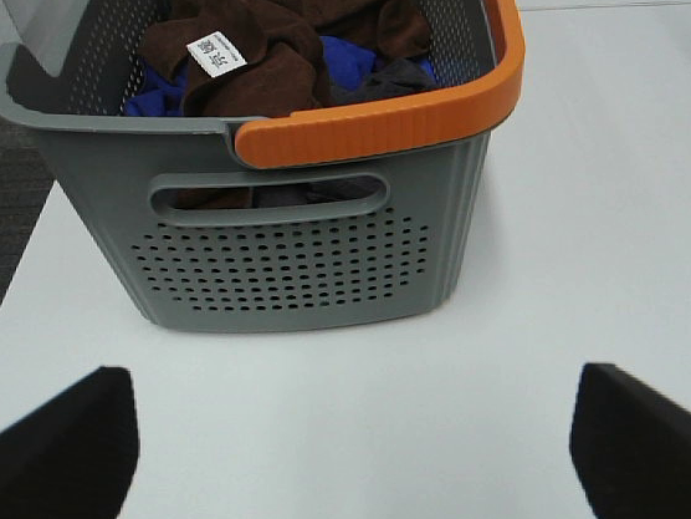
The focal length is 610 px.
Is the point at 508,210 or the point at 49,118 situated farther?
the point at 508,210

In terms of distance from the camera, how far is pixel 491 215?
0.492 meters

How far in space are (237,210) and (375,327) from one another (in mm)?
151

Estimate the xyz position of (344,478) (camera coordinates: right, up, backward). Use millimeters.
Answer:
(0, -128, -365)

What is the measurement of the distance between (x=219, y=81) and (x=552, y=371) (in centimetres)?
29.0

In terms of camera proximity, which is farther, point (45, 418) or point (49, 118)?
point (49, 118)

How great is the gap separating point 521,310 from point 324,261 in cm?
15.8

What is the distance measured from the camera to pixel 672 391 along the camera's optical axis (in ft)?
1.279

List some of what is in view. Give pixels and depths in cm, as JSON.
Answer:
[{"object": "dark brown towel", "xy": [271, 45], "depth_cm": 43.5}, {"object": "small white label", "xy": [216, 54], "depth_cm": 41.2}]

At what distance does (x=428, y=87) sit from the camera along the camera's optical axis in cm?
48.2

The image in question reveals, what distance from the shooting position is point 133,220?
33.0cm

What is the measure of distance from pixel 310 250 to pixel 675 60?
0.484 metres

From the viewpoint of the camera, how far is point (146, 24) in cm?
52.7

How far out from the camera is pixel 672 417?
9.6 centimetres

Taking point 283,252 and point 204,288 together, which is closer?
point 283,252

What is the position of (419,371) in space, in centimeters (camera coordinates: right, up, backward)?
(4.9, -7.4, -40.7)

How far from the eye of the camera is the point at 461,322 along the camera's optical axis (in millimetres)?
429

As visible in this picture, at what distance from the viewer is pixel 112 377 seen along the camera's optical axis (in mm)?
110
